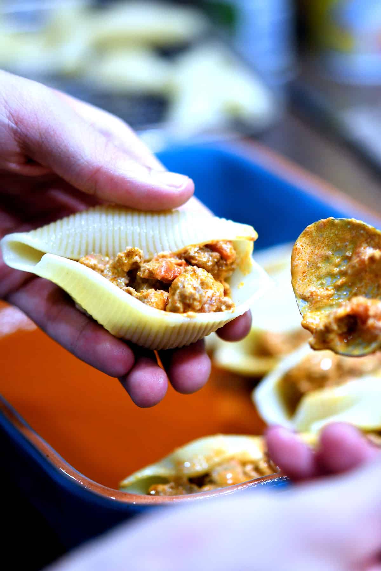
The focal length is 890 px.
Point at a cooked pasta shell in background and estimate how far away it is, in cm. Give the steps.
Location: (207, 466)
Opposite edges: (119, 485), (316, 441)
Size in the image = √((316 - 119)² + (485 - 441)²) = 202 px
Physical size ≈ 6.2 cm
Distance from the camera = focal length × physical size / size in the image = 890 × 6.2 / 202 = 27.3 cm
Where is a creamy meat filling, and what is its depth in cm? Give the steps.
Location: (172, 276)
Opposite edges: (80, 262), (226, 282)
Size in the image = √((226 - 80)² + (282 - 262)²) = 147 px
Physical size ≈ 4.2 cm
Distance from the camera = focal length × physical size / size in the image = 890 × 4.2 / 147 = 25.4 cm
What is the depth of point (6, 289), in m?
0.301
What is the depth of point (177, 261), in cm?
25.6
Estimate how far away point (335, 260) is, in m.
0.241
